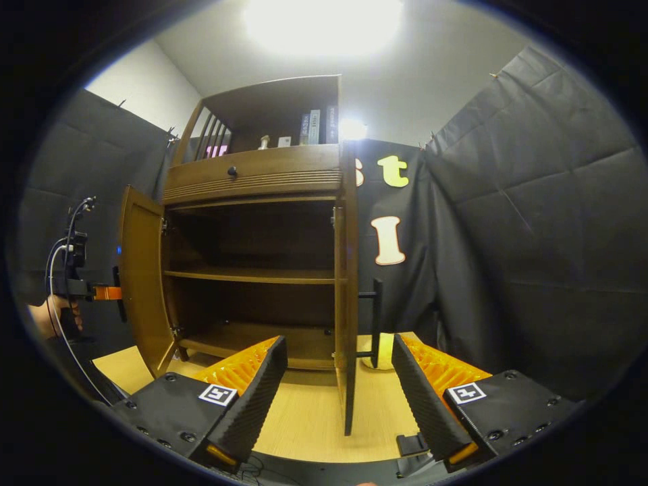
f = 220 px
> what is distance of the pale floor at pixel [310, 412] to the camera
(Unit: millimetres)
Roughly 382 mm.
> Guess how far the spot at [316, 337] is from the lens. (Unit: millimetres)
Roughly 721 mm.
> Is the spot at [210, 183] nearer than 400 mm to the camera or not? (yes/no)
No.
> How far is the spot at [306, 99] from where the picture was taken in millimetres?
Roughly 695 mm.
